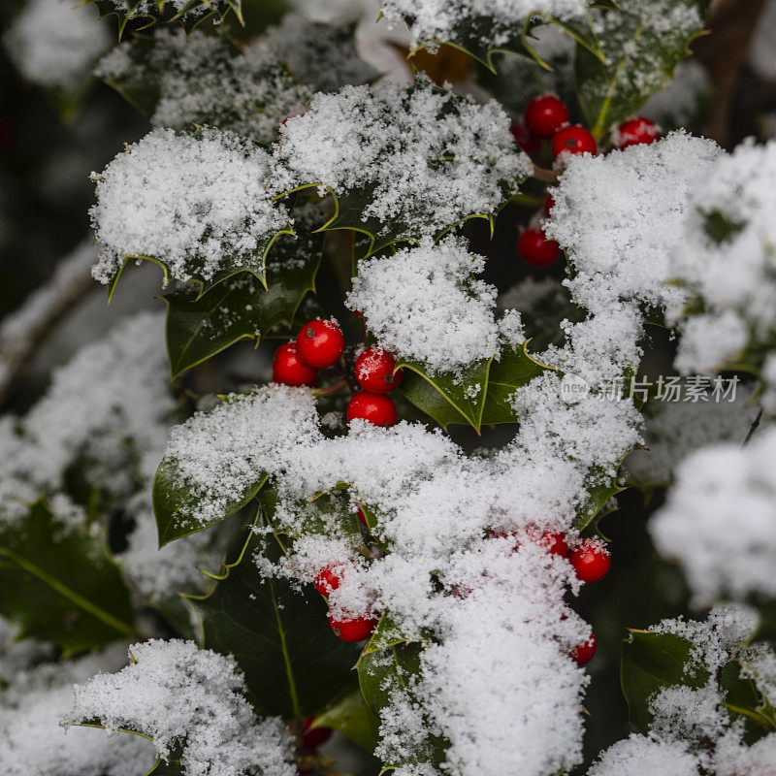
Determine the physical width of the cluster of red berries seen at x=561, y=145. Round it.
Roughly 3cm.
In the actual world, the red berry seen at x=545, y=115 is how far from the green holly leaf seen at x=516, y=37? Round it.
Roughly 3cm.
